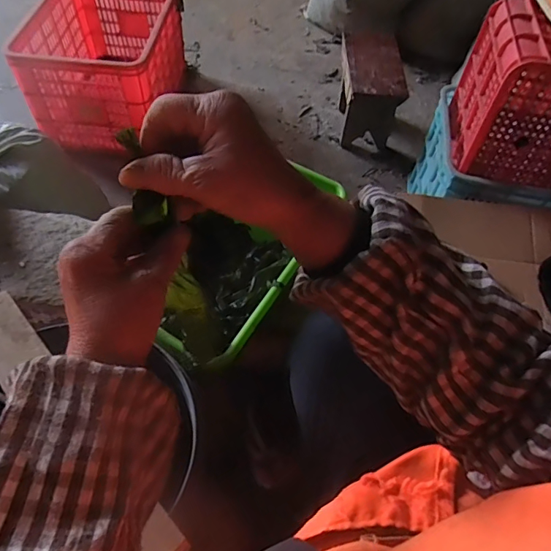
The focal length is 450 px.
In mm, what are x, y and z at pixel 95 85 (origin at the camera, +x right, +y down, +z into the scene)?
(-488, -516, 1232)

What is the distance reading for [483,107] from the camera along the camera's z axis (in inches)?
37.82

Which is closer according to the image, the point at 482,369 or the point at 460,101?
the point at 482,369

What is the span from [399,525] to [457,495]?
2.55 inches

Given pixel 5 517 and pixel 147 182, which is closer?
pixel 5 517

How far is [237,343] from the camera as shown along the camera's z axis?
0.634 meters

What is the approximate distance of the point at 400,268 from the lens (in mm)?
257

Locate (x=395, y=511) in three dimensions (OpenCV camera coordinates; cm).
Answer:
(10.7, 21.0, 40.5)

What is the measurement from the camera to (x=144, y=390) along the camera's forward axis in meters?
0.252

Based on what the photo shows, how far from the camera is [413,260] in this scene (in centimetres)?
25.3

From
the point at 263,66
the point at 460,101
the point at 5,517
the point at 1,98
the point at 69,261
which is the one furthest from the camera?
the point at 263,66

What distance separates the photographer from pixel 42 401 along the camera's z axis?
0.774 ft

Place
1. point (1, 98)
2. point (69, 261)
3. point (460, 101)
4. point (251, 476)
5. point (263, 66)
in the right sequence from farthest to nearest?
point (263, 66) > point (1, 98) > point (460, 101) > point (251, 476) > point (69, 261)

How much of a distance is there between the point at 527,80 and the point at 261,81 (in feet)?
3.104

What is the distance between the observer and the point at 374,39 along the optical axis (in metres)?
1.435

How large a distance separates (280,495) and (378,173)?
39.75 inches

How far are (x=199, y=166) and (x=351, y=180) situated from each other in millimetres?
1253

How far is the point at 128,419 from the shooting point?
9.67 inches

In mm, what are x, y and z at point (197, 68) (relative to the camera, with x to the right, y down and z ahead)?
(-299, -795, 1744)

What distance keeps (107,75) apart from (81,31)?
555mm

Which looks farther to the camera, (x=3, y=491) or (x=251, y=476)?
(x=251, y=476)

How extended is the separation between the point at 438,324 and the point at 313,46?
1.943 meters

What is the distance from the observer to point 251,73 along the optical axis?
1.790m
